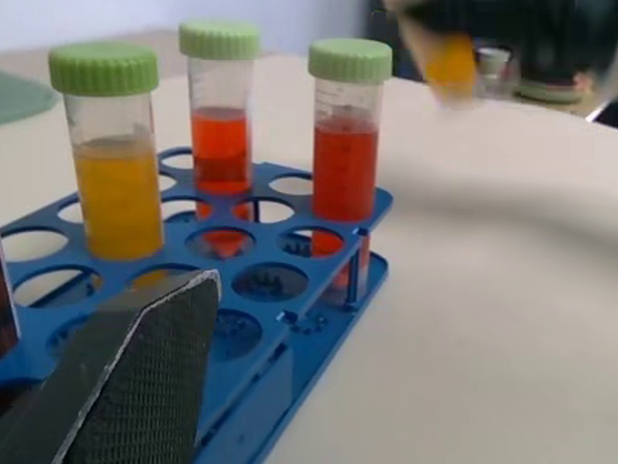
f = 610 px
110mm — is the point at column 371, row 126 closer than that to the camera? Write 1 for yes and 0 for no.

0

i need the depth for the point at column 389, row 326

274mm.

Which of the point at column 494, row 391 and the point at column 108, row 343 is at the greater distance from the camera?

The point at column 494, row 391.

